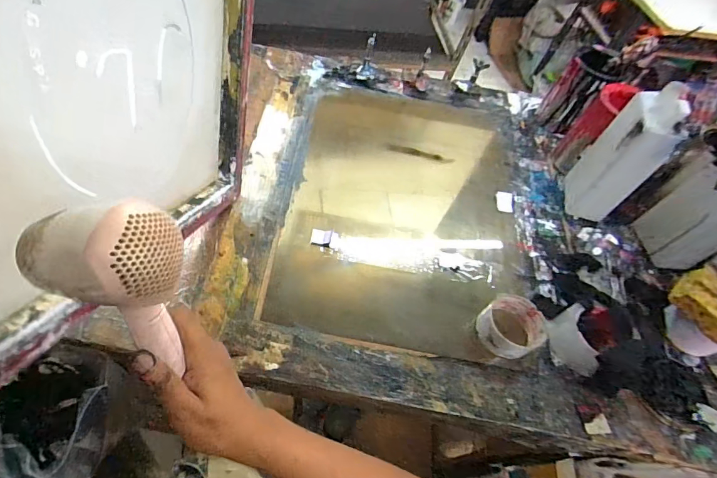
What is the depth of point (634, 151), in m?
0.642
